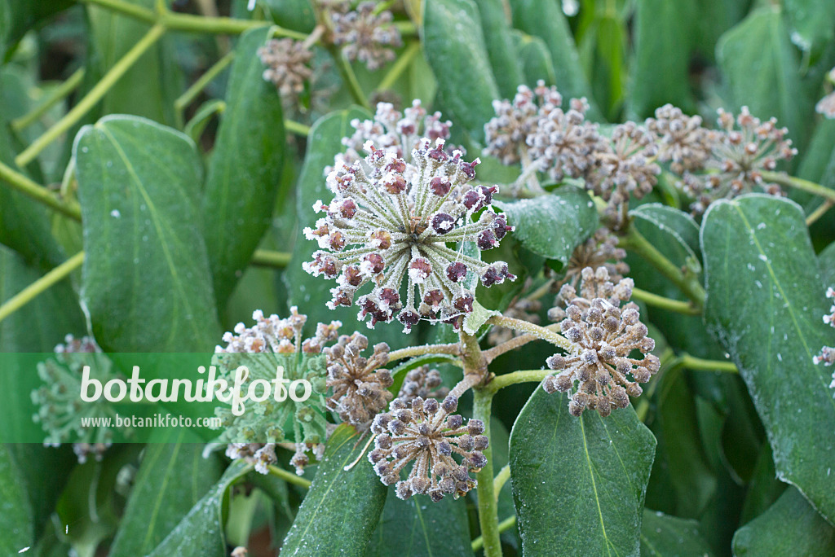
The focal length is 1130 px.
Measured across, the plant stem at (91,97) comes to 0.4 centimeters.
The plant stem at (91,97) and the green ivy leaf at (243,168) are 5.8 centimeters apart.
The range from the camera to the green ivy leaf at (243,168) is 28.5 centimeters.
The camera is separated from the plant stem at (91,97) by 31.2 centimeters.
